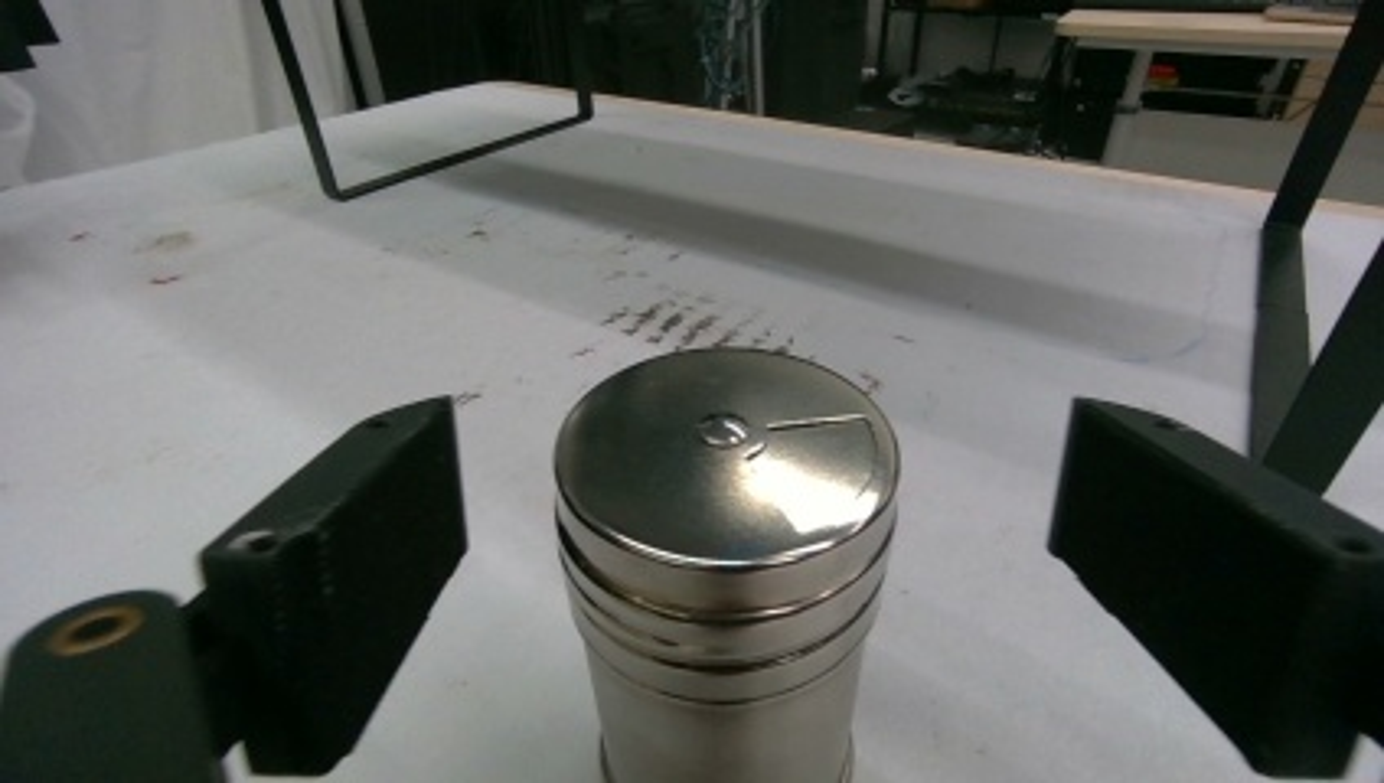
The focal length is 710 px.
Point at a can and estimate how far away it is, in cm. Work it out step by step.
Location: (729, 461)
Edge pixels: (563, 566), (886, 566)
Size in pixels = 886 - 563 = 323 px
Actual size ~ 3.8 cm
Depth = focal length * actual size / size in pixels = 710 * 3.8 / 323 = 8.4 cm
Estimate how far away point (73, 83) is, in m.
1.347
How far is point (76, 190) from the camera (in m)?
0.425
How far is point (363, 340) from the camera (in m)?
0.264
